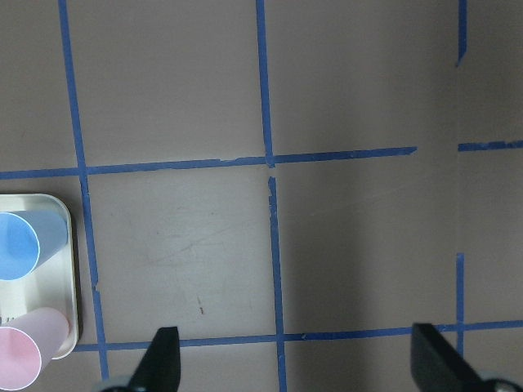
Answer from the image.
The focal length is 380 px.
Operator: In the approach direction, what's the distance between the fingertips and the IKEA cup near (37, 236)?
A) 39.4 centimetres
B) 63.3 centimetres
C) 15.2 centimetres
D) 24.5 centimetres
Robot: D)
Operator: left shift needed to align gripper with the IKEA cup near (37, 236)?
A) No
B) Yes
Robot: B)
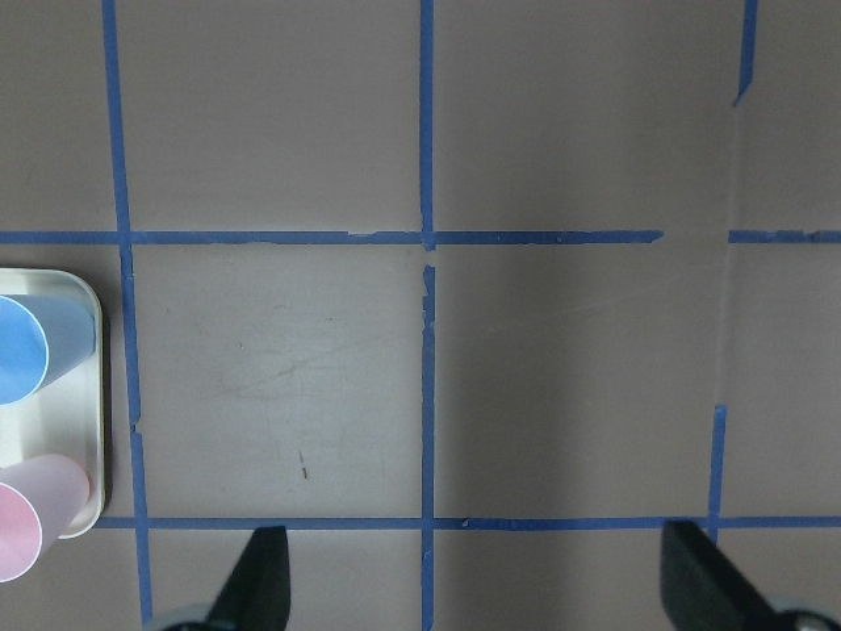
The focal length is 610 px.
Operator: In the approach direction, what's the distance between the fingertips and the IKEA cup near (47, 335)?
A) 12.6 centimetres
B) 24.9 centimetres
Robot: B)
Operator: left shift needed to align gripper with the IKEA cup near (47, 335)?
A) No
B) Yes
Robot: B)
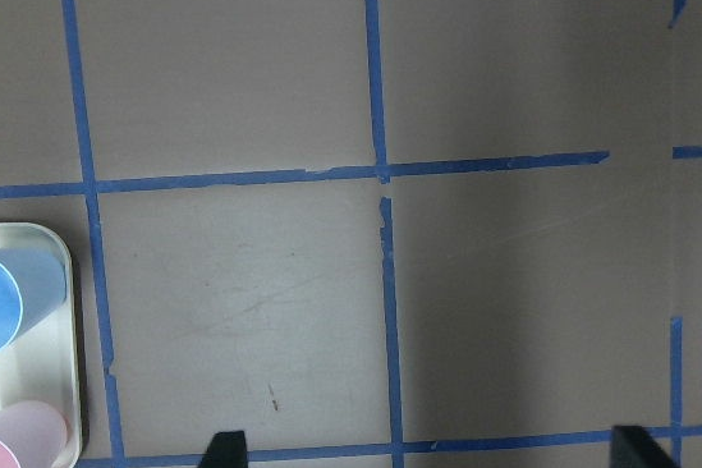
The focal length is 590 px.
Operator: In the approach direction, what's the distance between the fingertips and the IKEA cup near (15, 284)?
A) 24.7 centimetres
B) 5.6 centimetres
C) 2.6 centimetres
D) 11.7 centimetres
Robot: A)
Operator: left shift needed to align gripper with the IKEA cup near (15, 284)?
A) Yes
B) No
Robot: A)
